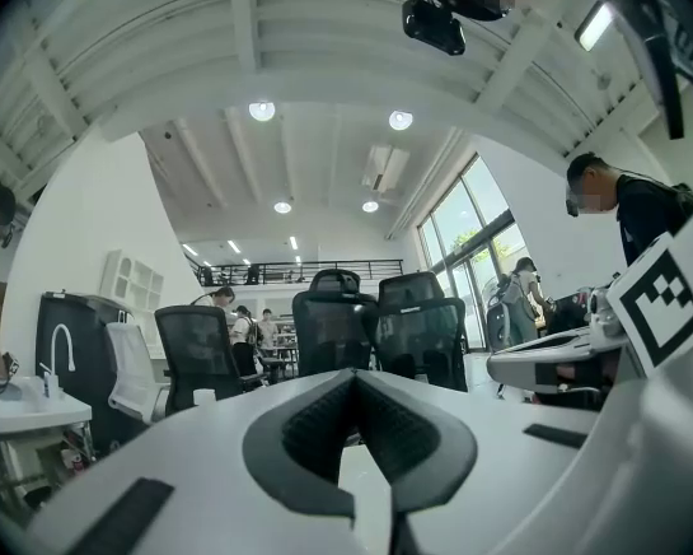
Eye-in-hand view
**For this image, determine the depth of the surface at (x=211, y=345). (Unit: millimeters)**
About 747 millimeters

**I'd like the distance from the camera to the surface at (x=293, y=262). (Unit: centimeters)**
About 567.2 centimeters

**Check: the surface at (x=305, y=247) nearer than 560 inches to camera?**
Yes

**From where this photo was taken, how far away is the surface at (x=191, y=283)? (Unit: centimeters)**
About 346.3 centimeters

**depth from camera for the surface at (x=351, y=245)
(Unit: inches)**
About 232.5 inches

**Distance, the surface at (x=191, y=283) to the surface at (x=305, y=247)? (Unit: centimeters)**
About 325.2 centimeters

